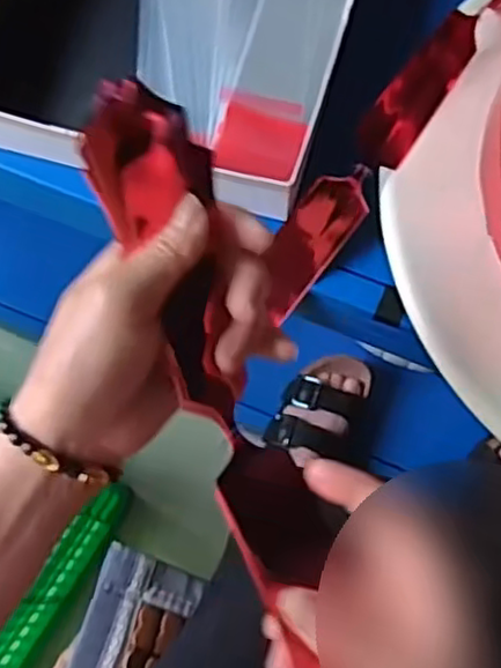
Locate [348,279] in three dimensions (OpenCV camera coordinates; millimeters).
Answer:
(61, -34, 470)

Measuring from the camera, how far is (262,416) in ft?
3.157

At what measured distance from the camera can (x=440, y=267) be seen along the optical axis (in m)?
0.451

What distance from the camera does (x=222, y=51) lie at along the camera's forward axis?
51.2 cm

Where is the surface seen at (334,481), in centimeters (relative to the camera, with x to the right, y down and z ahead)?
(3.5, 6.1, 32.0)

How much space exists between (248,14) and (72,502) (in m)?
0.357

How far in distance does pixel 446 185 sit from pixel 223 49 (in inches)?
6.98

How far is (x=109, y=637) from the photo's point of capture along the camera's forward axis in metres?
0.552

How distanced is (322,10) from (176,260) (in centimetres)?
30.2

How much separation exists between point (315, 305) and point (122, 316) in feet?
0.685

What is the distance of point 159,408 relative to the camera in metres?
0.323

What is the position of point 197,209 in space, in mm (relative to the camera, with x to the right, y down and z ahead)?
(-21, -51, 310)

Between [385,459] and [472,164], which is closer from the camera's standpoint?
[472,164]

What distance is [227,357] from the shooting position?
0.317 meters

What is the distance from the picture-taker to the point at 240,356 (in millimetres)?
319

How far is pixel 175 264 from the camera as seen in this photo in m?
0.303

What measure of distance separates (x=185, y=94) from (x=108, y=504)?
2.043ft

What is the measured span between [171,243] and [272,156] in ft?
0.656

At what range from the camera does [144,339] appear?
11.78 inches
